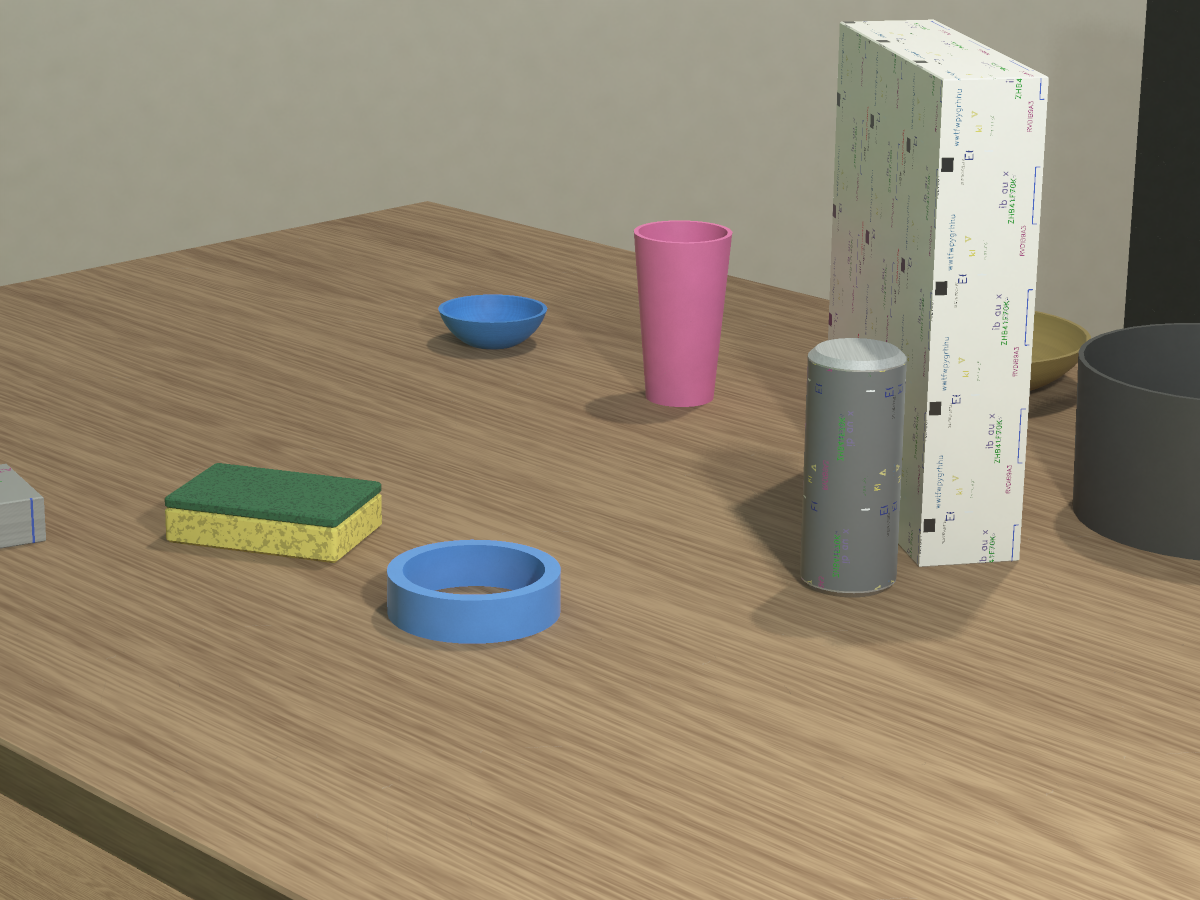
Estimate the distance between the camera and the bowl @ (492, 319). About 2.00 m.
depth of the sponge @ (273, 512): About 1.54 m.
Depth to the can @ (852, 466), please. About 1.47 m.
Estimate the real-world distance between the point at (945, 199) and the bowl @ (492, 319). About 0.58 m.
